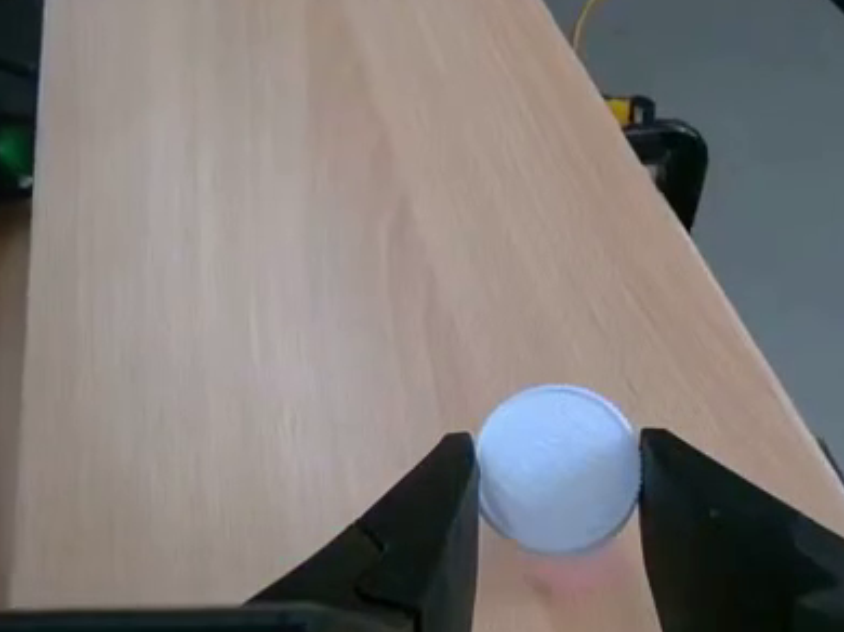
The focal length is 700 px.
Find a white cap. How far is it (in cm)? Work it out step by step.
Location: (557, 440)
Edge pixels: (558, 386), (558, 553)
Size in the image = 553 − 386 = 167 px
True size ≈ 2.6 cm
Depth = focal length × true size / size in the image = 700 × 2.6 / 167 = 10.9 cm
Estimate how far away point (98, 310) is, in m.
0.202
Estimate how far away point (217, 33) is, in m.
0.269
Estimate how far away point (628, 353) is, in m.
0.188
